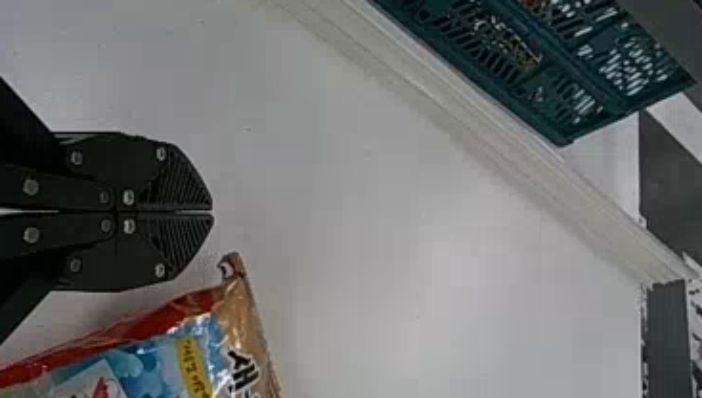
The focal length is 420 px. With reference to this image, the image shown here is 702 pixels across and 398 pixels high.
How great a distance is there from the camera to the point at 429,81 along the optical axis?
0.329 meters

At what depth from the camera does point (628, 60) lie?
0.348 m

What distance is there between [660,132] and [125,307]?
3067 mm

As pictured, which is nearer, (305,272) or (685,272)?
(305,272)

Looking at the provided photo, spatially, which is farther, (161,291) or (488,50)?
(488,50)

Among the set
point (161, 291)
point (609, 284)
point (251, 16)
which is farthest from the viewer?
point (609, 284)

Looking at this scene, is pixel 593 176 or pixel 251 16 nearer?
pixel 251 16

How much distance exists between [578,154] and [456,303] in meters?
0.264

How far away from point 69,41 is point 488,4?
0.284 meters

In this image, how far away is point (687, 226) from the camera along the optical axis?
2.290 meters

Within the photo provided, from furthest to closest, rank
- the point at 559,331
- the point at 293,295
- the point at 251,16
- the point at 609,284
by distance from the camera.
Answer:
1. the point at 609,284
2. the point at 559,331
3. the point at 251,16
4. the point at 293,295

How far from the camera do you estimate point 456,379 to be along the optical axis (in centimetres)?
27.7

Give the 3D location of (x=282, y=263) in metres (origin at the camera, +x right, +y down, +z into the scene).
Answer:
(-0.040, 0.037, 0.241)

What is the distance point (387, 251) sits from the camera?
28.2cm

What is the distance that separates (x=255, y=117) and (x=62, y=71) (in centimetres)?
10.4

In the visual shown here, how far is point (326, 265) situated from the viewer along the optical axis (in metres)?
0.254

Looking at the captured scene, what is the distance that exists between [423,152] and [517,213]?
10.7 centimetres

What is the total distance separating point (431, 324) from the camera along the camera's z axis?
0.281 metres

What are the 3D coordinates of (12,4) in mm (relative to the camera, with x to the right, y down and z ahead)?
(-174, -100, 211)

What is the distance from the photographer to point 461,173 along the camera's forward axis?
0.345 metres

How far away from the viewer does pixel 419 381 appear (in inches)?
10.32

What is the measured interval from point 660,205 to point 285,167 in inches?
101.30

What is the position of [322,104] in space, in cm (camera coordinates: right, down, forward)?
(-2.0, -6.7, 29.5)
